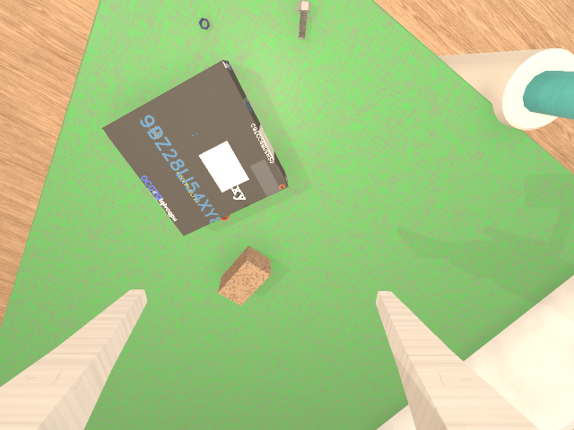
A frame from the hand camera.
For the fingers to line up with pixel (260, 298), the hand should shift 3.2 centimeters left.
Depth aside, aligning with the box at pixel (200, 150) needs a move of 8.6 centimeters left and 0.7 centimeters up.
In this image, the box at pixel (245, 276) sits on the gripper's left.
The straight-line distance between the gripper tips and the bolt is 30.7 centimeters.
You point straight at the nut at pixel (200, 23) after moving 7.9 centimeters left and 13.2 centimeters up.
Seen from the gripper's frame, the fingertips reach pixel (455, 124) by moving 22.9 centimeters right, 2.4 centimeters up and 28.7 centimeters forward.
